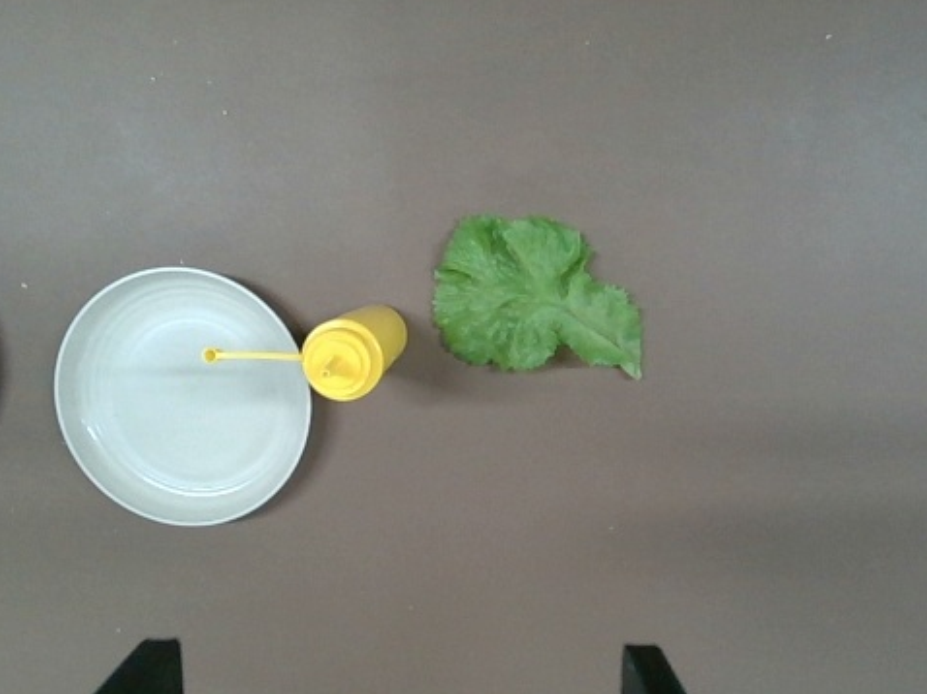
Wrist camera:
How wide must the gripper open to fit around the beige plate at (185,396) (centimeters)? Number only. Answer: 19.4
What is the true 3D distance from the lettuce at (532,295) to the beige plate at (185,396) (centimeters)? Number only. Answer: 27.7
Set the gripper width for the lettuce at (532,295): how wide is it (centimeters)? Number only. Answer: 14.7
